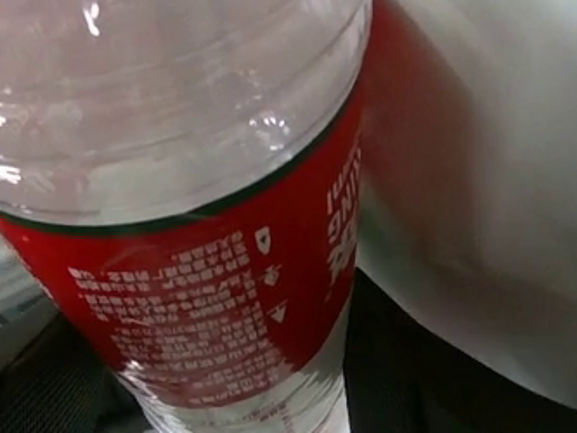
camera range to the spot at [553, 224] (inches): 3
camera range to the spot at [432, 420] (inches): 3
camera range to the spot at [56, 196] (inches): 3
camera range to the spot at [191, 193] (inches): 3
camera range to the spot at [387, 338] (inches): 4
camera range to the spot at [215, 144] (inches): 3
